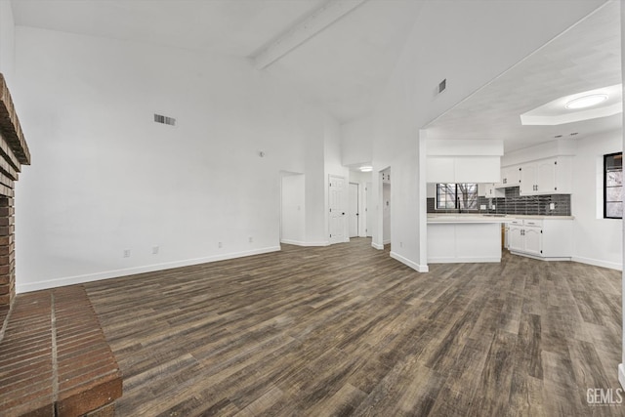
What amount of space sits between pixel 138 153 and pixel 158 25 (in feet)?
6.81

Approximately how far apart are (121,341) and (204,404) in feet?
4.07

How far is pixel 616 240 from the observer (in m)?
4.75

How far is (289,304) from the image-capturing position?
3.09 metres

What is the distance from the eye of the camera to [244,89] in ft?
20.1

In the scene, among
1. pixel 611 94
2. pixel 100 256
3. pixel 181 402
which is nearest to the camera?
pixel 181 402

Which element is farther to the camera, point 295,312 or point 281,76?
point 281,76

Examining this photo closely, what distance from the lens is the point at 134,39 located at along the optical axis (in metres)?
4.45

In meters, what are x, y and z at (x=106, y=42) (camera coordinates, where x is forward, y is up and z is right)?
(4.24, 2.64, -3.27)

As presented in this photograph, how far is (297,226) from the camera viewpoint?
8039mm

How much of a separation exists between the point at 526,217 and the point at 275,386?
657 cm

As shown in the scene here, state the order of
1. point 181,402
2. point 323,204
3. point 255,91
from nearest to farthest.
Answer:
point 181,402 → point 255,91 → point 323,204

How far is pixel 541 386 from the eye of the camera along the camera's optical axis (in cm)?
168

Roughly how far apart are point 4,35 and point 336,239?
7.42m

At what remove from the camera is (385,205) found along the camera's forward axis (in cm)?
785

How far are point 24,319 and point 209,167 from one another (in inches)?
167

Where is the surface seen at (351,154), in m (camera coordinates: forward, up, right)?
(8.36, 1.68, 1.21)

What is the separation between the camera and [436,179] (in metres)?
5.49

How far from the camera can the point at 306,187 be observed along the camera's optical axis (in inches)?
304

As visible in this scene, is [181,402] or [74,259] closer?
[181,402]

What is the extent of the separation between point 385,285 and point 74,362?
3.37m

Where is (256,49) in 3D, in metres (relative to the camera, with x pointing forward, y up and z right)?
(5.67, 3.39, -1.19)

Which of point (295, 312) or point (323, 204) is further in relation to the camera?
point (323, 204)
